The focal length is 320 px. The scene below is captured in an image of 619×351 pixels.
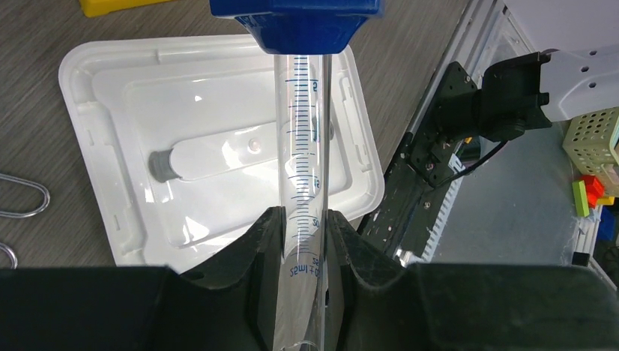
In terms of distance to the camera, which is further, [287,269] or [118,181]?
[118,181]

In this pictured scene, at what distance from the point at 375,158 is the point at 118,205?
277 millimetres

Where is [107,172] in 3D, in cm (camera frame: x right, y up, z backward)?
(-16.6, 0.3, -26.3)

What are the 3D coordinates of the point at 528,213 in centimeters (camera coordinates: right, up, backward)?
(40.6, -7.0, -59.8)

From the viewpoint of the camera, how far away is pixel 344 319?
0.249ft

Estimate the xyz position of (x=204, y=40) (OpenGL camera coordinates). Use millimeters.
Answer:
(-100, 129, -306)

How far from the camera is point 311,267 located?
0.409 feet

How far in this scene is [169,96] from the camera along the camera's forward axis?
0.30 meters

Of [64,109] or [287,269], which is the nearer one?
[287,269]

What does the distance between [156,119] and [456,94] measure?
16.76 inches

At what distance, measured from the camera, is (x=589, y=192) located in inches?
27.19

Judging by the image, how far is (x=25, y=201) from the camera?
0.794ft

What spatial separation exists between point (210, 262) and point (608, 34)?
2.551 feet

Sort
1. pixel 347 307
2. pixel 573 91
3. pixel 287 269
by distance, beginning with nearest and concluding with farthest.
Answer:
pixel 347 307, pixel 287 269, pixel 573 91

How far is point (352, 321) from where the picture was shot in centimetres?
6.5

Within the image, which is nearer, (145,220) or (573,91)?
(145,220)

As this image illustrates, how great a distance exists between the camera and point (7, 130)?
0.24 m

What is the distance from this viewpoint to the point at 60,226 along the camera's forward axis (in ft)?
0.83

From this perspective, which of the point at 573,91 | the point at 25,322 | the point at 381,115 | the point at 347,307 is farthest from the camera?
the point at 381,115

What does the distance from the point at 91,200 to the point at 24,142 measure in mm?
64

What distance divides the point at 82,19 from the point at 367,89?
0.31 metres

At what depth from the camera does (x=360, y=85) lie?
0.39 m

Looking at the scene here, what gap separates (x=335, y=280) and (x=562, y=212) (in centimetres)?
76.4
